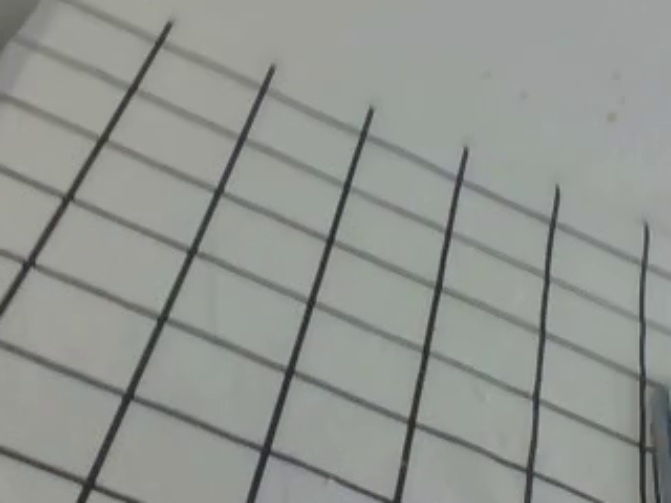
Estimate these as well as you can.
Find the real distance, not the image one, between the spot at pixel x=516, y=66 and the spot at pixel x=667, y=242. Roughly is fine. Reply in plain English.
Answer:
The estimated distance from the spot at pixel x=667, y=242 to the spot at pixel x=516, y=66 is 5 inches.
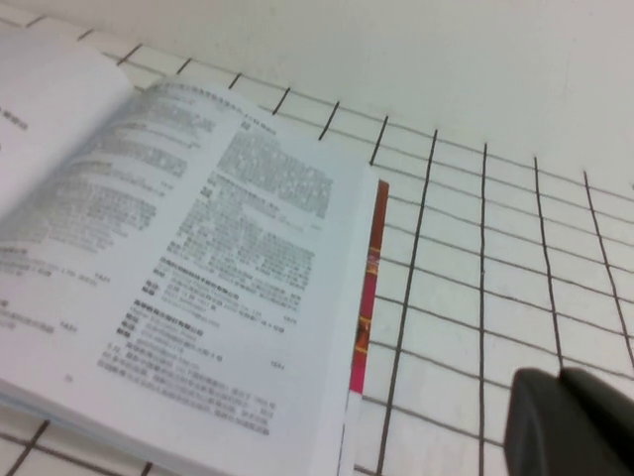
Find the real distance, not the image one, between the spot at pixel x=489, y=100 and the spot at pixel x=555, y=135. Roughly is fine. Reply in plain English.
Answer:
The estimated distance from the spot at pixel x=555, y=135 to the spot at pixel x=489, y=100 is 3 inches.
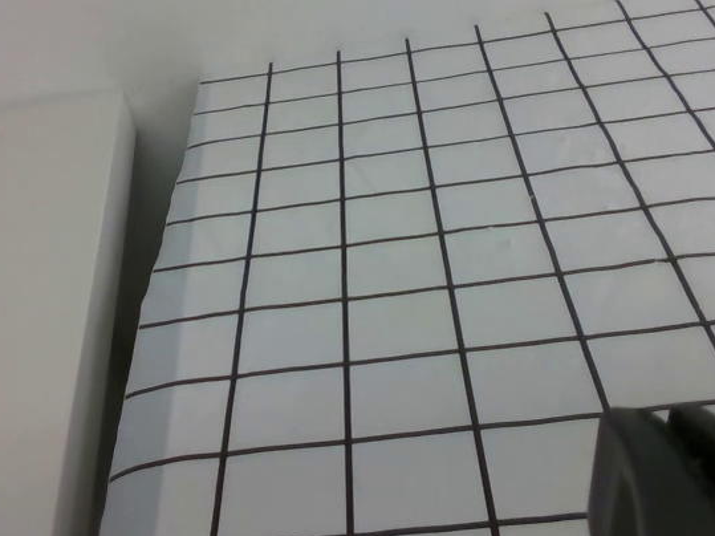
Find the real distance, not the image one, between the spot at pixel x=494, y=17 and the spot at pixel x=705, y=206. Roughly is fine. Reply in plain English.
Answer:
The estimated distance from the spot at pixel x=705, y=206 to the spot at pixel x=494, y=17 is 10 inches.
